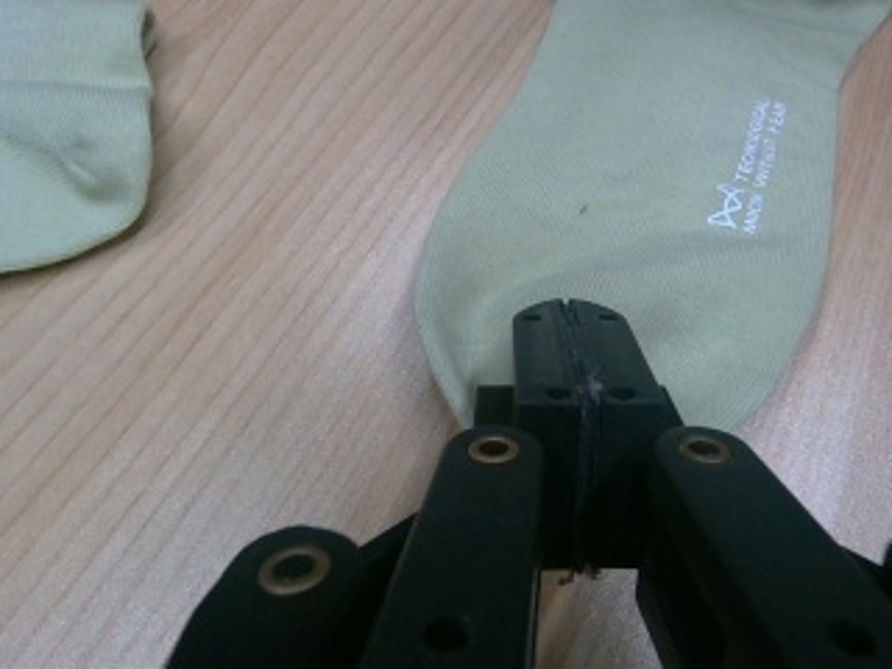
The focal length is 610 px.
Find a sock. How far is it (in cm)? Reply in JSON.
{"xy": [639, 196], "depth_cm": 13.3}
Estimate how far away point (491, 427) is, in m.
0.07
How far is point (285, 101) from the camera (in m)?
0.15
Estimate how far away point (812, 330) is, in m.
0.12
